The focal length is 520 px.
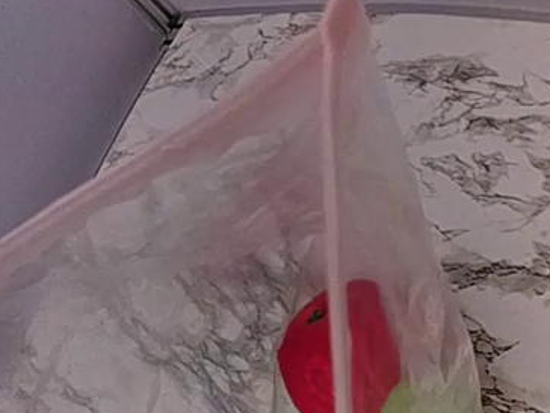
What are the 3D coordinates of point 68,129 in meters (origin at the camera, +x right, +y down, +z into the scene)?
(-0.276, -0.105, 0.657)

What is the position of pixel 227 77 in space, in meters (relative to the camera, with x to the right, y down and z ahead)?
(-0.054, -0.144, 0.574)

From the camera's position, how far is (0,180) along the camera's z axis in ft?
1.949

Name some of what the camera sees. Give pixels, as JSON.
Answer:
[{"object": "pale pink zipper", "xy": [331, 192]}]

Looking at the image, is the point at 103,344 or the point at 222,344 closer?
the point at 222,344

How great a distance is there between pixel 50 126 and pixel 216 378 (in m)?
0.418

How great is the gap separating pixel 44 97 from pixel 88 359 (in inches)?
13.65

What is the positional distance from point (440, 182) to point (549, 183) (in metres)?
0.084

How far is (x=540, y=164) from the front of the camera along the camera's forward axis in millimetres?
348

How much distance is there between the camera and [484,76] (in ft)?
1.331

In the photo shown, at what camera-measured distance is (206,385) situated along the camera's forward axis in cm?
40.2

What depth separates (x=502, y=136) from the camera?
1.225ft

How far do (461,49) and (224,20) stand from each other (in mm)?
321

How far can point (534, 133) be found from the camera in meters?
0.360

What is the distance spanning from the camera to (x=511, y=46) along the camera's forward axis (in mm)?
405

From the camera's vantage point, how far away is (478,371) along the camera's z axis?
0.310 m

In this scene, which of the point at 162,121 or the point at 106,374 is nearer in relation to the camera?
the point at 106,374

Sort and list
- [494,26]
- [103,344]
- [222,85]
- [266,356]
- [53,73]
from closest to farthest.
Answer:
[266,356] → [494,26] → [103,344] → [222,85] → [53,73]
